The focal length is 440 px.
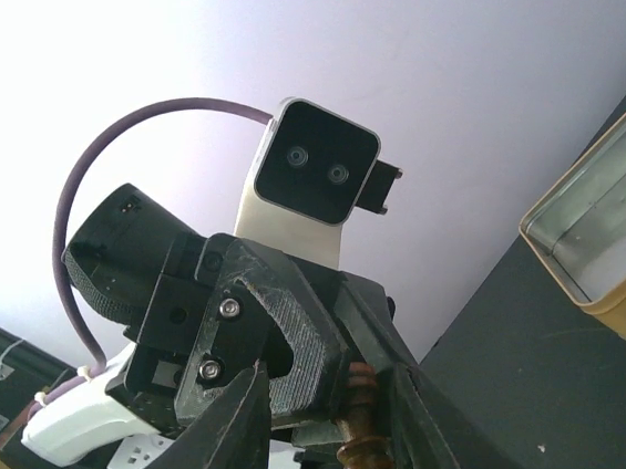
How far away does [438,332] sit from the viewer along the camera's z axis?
698mm

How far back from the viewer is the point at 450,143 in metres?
0.637

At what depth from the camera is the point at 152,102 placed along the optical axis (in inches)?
24.69

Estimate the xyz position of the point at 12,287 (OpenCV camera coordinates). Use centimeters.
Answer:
(-47.8, 8.4, 68.8)

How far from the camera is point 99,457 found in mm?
419

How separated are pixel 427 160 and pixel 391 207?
0.282 feet

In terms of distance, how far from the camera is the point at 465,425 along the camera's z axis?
64 mm

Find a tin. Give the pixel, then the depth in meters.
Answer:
(611, 239), 0.442 meters

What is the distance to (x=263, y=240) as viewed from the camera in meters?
0.180

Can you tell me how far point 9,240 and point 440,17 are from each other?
0.725 metres

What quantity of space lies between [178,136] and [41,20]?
0.801ft

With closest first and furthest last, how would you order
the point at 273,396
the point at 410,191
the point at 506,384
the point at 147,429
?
the point at 273,396, the point at 147,429, the point at 506,384, the point at 410,191

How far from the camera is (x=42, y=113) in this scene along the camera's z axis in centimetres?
63.3

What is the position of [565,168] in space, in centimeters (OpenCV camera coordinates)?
(38.2, -10.0, 64.7)

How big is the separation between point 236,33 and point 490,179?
425 mm

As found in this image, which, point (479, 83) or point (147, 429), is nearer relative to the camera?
point (147, 429)

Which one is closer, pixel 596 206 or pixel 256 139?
pixel 596 206

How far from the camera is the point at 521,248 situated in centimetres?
57.2
